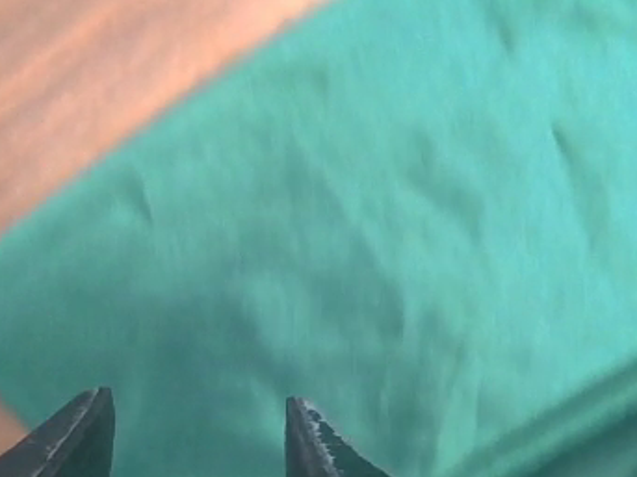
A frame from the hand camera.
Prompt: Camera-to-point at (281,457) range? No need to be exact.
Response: The depth is 9 inches.

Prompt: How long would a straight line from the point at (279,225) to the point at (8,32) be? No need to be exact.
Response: Estimated: 4 inches.

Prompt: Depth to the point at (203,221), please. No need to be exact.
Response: That's 8 inches.

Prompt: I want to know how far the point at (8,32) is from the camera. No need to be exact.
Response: I'd say 8 inches.

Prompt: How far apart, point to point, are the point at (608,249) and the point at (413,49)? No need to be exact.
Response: Somewhere around 3 inches.

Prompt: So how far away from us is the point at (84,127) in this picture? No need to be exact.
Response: Estimated at 8 inches.

